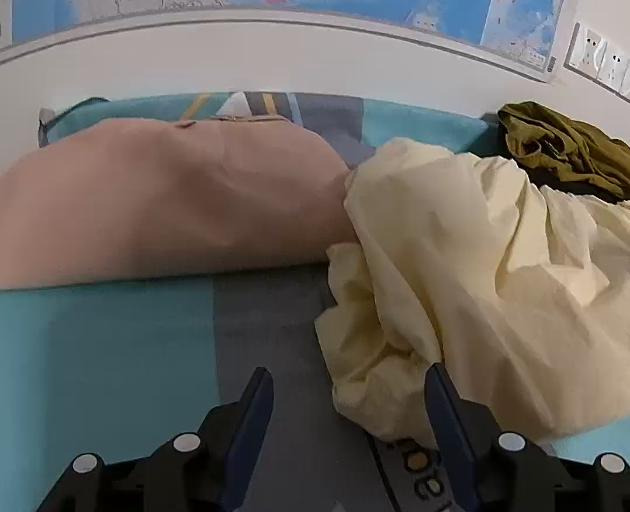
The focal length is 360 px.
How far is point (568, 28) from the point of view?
14.79 inches

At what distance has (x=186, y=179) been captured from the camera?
23.0 cm

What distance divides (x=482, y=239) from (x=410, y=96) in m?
0.322

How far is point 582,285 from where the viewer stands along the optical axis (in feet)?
0.652

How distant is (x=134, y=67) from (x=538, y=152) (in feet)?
1.672

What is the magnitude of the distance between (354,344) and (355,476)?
0.065 meters

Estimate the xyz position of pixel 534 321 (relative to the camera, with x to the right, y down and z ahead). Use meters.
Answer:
(0.116, 0.033, 0.163)

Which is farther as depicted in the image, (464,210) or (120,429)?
(464,210)

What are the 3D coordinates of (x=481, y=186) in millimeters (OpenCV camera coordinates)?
(128, -57, 256)

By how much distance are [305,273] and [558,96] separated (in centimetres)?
54.2

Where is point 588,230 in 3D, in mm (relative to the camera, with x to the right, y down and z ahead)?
(244, -29, 256)

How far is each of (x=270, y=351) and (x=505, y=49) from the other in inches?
19.91

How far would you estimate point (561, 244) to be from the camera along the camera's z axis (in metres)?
0.231

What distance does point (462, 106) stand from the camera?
0.461m

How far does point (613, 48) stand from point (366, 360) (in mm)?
696

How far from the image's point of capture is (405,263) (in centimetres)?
17.4

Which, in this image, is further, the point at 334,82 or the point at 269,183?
the point at 334,82

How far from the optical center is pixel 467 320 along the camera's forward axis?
147 millimetres

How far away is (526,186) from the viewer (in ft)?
0.884

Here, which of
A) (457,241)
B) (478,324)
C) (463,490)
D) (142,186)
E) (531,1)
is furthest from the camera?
(531,1)

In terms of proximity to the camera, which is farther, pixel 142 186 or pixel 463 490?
pixel 142 186

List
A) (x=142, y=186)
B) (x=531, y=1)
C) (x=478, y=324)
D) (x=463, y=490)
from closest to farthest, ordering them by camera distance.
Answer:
1. (x=463, y=490)
2. (x=478, y=324)
3. (x=142, y=186)
4. (x=531, y=1)

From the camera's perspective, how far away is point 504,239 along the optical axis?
21.7 centimetres
